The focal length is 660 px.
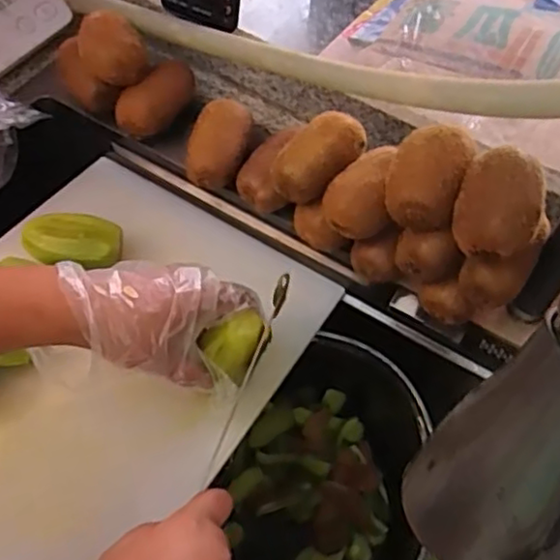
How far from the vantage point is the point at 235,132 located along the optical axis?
532mm

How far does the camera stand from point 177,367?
425 mm

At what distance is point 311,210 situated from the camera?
49.8cm

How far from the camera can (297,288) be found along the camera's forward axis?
555mm

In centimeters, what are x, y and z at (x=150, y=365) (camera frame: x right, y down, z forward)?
(-8.1, 5.3, 41.7)

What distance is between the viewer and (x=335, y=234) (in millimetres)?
498

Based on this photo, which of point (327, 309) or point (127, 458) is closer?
point (127, 458)

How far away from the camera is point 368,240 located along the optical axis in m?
0.482

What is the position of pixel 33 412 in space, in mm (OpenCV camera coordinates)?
(-175, 94, 477)

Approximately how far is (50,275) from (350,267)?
0.797 ft

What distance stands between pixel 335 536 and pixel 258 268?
259 mm

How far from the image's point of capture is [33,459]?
46.3cm

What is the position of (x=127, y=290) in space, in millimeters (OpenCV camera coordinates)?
(-91, 6, 397)

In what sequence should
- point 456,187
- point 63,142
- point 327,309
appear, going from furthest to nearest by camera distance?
1. point 63,142
2. point 327,309
3. point 456,187

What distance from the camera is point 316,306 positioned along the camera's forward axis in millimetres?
552

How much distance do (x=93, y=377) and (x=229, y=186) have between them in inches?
7.29

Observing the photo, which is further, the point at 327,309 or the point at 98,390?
the point at 327,309

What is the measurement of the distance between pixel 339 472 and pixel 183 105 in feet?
1.205

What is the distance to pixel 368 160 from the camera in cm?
47.8

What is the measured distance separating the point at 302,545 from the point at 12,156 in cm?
43.6

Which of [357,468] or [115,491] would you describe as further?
[357,468]

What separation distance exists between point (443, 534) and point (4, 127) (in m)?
0.496

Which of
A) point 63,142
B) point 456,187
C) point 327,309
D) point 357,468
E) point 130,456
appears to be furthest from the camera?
point 63,142
